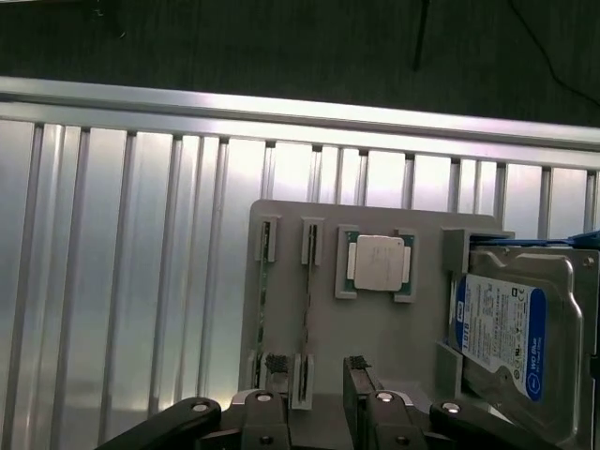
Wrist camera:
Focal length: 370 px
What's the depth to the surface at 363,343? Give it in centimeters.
The depth is 30.2 centimeters.
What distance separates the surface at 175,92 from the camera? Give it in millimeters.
314 millimeters or so.
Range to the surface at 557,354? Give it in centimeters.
It's about 17.7 centimeters away.
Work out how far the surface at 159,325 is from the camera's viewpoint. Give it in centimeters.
Around 30.8 centimeters.
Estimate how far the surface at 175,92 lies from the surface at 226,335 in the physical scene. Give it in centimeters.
Just about 21.0 centimeters.
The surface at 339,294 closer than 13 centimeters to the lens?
No
